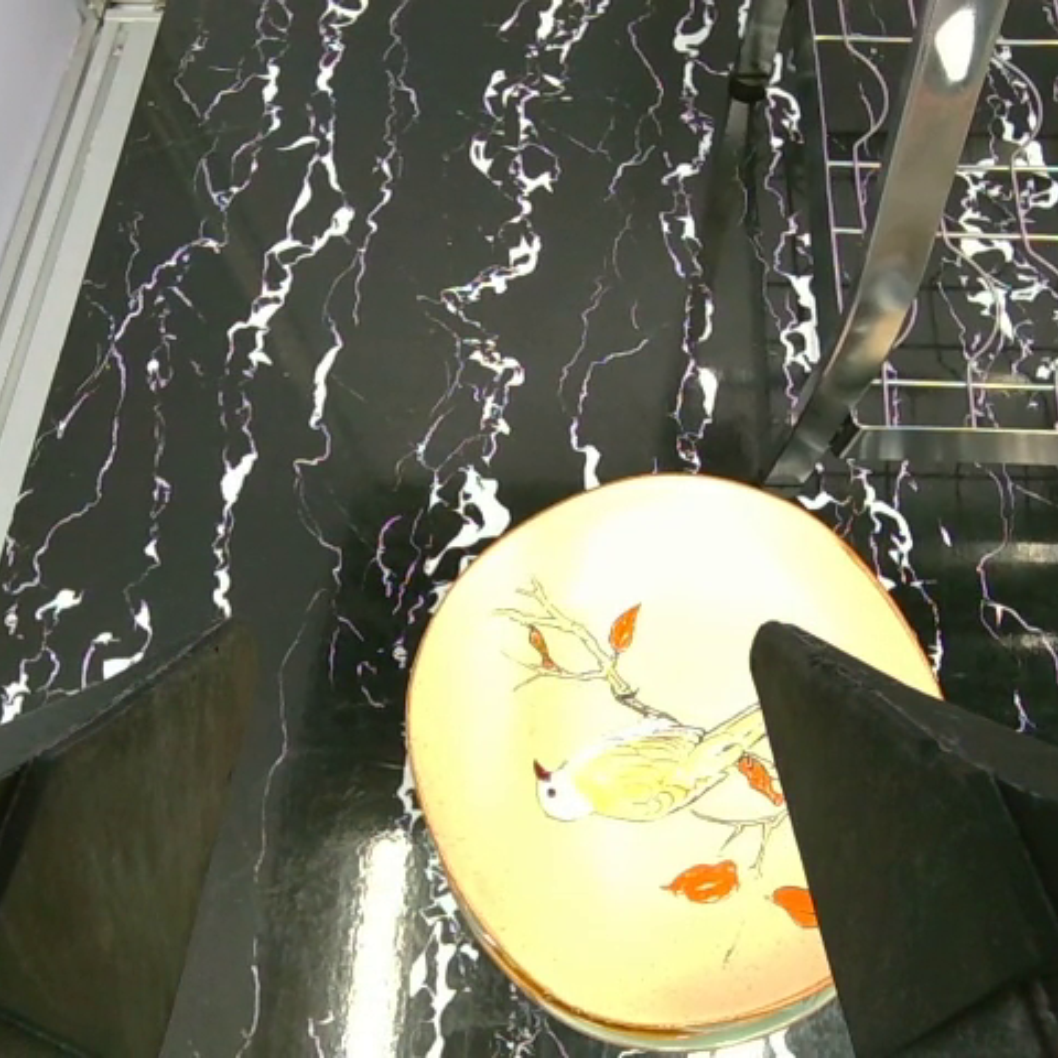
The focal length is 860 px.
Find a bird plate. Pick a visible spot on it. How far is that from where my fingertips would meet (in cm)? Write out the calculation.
Where the fingertips would meet: pixel (510, 648), depth: about 14.9 cm
Bird plate: pixel (598, 787), depth: about 33.1 cm
Forward = object depth - fingertip depth = 33.1 - 14.9 = 18.2 cm
Right of the fingertips: about 3.2 cm
Down from the fingertips: about 7.7 cm
Distance = sqrt(forward^2 + right^2 + down^2) = sqrt(18.2^2 + 3.2^2 + 7.7^2) = 20.0 cm
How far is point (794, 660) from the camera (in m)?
0.133
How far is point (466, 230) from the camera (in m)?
0.476
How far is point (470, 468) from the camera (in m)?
0.426
